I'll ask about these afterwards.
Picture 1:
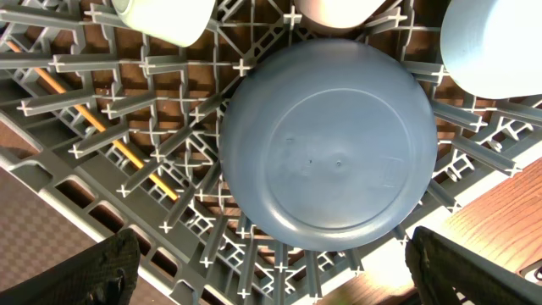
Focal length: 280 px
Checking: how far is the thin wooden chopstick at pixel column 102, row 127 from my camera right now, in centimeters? Roughly 31.1 centimeters
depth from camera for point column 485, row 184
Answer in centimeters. Roughly 29.3 centimeters
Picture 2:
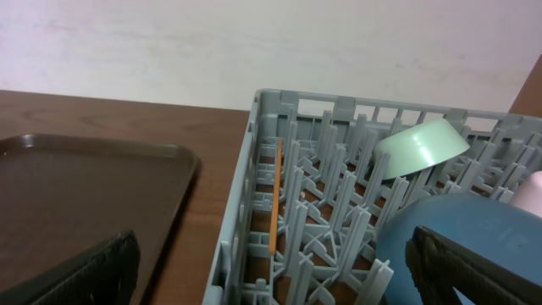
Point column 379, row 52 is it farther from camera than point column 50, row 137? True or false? True
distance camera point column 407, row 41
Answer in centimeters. Roughly 54.4 centimeters
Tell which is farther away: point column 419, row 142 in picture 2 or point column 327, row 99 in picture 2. Point column 327, row 99 in picture 2
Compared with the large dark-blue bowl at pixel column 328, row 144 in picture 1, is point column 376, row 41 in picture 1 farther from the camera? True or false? True
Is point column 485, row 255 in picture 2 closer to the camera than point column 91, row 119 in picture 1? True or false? True
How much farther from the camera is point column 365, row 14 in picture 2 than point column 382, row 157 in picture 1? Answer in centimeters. 30.7 centimeters
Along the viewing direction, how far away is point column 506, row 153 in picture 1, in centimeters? Roughly 28.9 centimeters
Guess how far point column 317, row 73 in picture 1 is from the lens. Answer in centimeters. Roughly 20.4 centimeters
